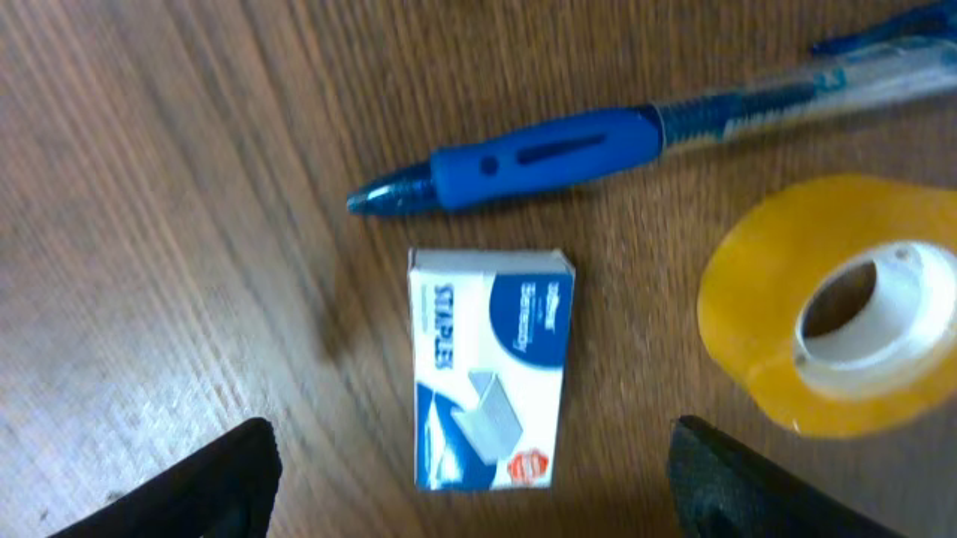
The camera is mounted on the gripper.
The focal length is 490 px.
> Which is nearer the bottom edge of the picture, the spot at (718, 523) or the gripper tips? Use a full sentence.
The spot at (718, 523) is nearer the bottom of the picture than the gripper tips.
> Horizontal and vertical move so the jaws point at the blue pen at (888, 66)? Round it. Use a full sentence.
You point straight at the blue pen at (888, 66) after moving 8cm right and 7cm up.
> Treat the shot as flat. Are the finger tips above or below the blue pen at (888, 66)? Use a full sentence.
The finger tips appear below the blue pen at (888, 66) in the shot.
